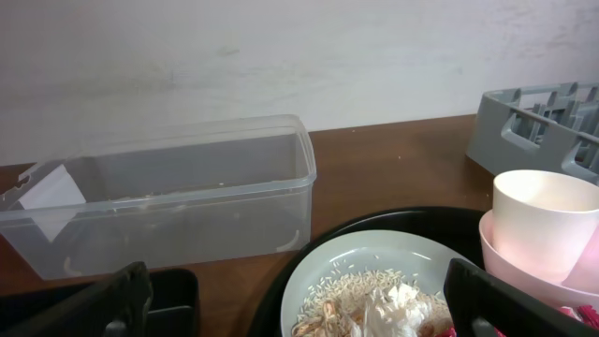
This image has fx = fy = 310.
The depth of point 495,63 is 24.1 in.
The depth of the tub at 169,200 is 10.7 in.
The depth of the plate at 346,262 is 12.1 in.
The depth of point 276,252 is 13.2 in.
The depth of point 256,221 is 12.0 in.
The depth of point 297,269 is 11.2 in.
